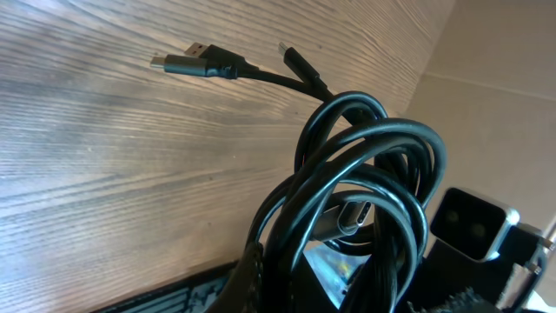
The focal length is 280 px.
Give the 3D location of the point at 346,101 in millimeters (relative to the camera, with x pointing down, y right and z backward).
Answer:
(-25, 31, -128)

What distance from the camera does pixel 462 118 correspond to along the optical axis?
77.7cm

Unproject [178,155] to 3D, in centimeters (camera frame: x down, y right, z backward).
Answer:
(-0.2, -13.0, -36.7)

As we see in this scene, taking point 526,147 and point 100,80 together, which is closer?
point 100,80

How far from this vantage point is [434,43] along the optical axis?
0.797 m

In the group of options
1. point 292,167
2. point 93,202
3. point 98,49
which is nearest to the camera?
point 98,49

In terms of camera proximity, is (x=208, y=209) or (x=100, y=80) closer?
(x=100, y=80)

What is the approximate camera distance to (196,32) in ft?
1.036

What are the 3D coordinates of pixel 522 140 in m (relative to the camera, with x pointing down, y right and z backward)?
(-0.041, 0.609, -0.699)

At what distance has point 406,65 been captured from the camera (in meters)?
0.727

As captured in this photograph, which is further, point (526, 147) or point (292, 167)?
point (526, 147)

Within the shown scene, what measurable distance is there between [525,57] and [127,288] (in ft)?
3.211

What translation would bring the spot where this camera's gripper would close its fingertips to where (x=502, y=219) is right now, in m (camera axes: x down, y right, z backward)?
(0.007, 0.147, -0.088)

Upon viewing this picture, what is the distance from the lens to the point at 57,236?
304 mm

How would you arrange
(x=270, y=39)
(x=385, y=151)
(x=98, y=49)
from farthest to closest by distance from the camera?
(x=270, y=39) > (x=98, y=49) > (x=385, y=151)

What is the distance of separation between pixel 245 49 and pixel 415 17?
0.498 metres

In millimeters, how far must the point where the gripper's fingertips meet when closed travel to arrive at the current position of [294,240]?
13

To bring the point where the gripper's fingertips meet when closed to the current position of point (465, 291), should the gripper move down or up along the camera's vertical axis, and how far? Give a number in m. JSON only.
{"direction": "down", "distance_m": 0.057}

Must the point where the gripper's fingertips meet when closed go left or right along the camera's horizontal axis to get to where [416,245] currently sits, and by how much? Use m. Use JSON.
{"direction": "right", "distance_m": 0.057}

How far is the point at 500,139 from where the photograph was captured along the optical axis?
0.725 meters

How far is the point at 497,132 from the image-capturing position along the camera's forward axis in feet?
2.395

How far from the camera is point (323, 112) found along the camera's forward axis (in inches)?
4.88

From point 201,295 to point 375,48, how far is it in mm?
588

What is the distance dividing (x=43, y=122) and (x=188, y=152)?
0.156 m

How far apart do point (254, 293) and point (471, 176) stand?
0.880m

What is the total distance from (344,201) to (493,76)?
2.805ft

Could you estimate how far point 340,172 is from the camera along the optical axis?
0.311 ft
